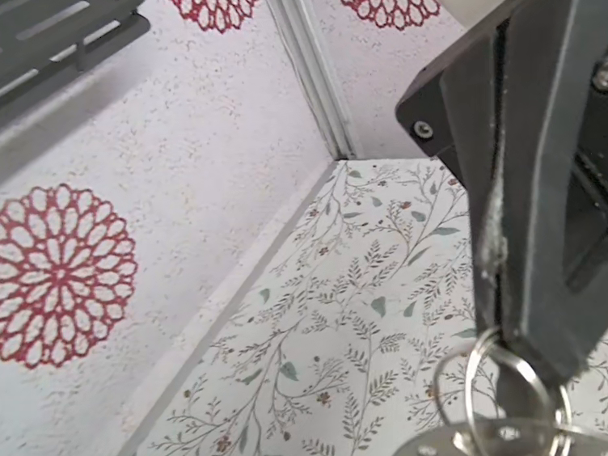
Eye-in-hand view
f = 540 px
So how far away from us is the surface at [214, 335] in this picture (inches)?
About 28.0 in.

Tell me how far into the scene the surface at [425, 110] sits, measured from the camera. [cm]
16.2 cm, roughly.

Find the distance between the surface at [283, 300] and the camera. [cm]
70.5 cm, roughly.

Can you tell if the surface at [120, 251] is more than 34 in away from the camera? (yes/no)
no

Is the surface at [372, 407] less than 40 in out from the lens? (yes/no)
yes

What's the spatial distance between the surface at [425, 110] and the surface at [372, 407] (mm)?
It's about 422 mm.

